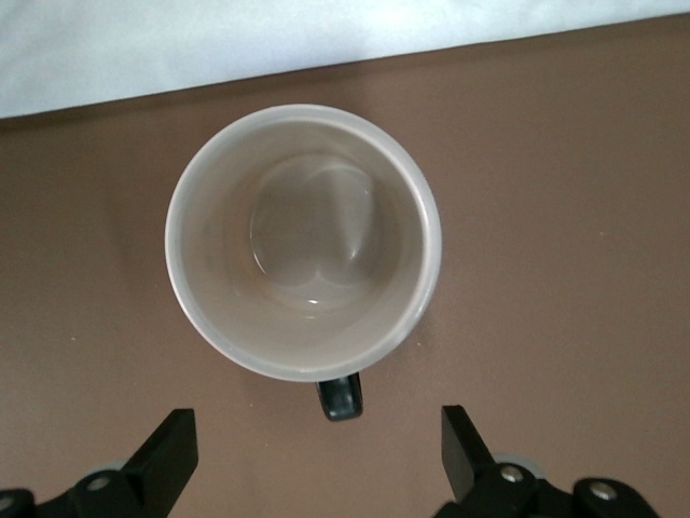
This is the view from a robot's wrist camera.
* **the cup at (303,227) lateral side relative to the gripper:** Left.
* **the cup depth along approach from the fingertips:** 7 centimeters.
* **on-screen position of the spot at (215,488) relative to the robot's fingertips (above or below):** Below.
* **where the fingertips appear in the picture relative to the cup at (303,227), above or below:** Below.
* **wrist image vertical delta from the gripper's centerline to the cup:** Up by 7 centimeters.
